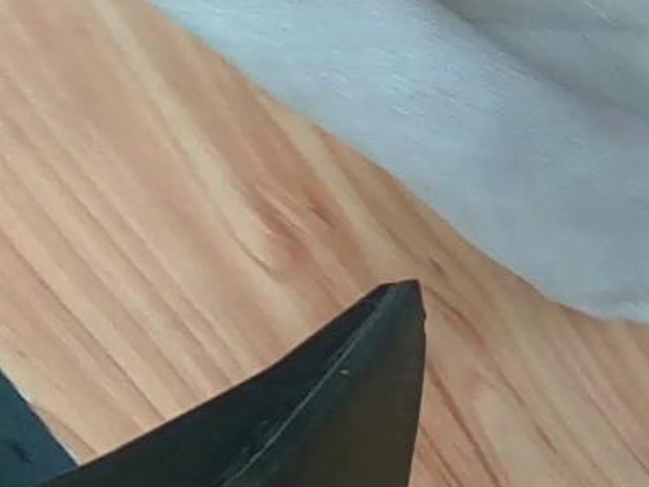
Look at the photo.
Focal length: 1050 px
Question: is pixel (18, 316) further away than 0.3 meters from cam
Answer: no

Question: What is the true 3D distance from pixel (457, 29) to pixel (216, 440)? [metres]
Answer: 0.107

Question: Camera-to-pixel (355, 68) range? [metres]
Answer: 0.182

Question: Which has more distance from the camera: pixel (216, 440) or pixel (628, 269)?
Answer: pixel (628, 269)

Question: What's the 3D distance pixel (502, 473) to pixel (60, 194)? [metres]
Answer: 0.106

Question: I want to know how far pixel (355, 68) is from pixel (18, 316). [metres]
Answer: 0.084

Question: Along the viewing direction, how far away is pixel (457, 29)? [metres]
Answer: 0.182

